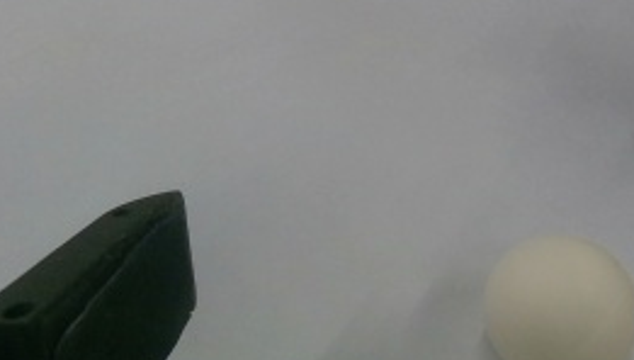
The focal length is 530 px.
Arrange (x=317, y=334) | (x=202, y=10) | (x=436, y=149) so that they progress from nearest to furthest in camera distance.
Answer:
(x=317, y=334) < (x=436, y=149) < (x=202, y=10)

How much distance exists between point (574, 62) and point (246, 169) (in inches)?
7.28

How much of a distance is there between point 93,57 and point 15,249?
4.39 inches

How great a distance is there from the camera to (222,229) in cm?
18.5

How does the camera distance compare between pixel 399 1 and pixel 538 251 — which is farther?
pixel 399 1

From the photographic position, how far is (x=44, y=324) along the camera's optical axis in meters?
0.057

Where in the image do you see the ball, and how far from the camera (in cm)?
(562, 312), 12.8 cm

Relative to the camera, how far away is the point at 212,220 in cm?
18.8

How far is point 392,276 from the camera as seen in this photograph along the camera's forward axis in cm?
17.1

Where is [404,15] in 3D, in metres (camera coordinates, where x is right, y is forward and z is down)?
(0.050, 0.296, -0.093)

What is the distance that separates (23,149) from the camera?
212 mm

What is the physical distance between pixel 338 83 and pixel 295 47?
0.037m

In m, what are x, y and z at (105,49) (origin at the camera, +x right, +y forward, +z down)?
(-0.098, 0.262, -0.061)

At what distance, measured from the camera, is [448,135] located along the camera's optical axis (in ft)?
0.730

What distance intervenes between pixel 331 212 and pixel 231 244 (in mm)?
36

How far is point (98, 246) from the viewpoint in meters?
0.071

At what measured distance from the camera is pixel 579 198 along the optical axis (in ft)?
0.647

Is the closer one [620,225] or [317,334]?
[317,334]
